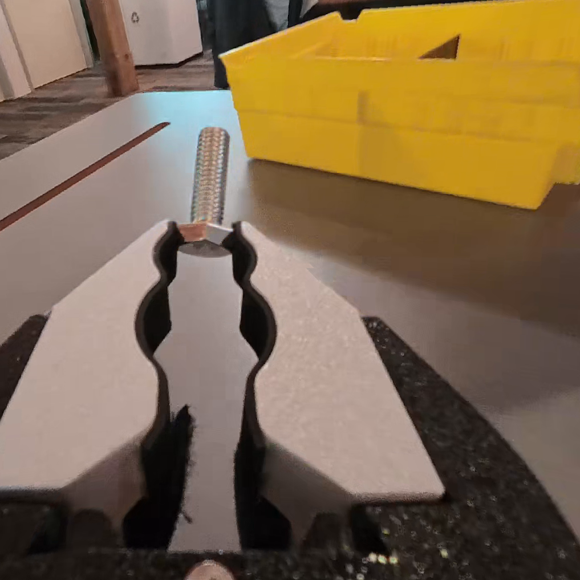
Looking through the camera, the yellow bin at (429, 103) is about 35 cm away.
The silver bolt at (210, 177) has a depth from the camera of 13 cm.
The actual distance between point (75, 176) and the yellow bin at (429, 103) is close to 37 cm.
